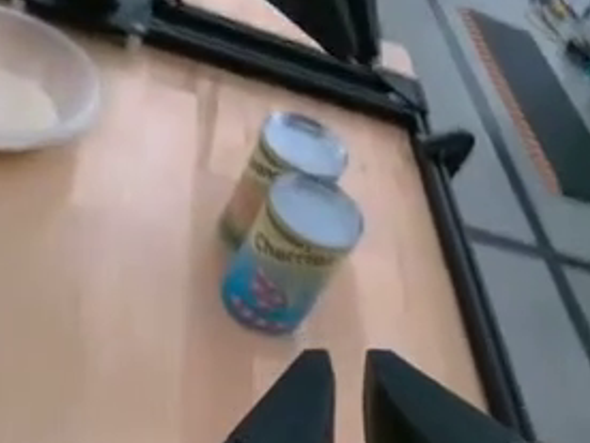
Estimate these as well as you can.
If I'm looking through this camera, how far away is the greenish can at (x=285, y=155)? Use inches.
Its depth is about 19.3 inches.

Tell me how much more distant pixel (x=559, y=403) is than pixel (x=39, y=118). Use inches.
54.0 inches.

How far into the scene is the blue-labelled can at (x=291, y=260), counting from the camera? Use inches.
17.7 inches.

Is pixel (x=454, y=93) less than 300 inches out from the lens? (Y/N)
Y

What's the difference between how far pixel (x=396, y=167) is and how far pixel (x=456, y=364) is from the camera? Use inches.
About 7.0 inches further away.

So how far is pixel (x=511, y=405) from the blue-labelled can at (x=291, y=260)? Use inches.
About 8.5 inches apart.

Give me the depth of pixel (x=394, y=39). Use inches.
It's roughly 130.6 inches from the lens.

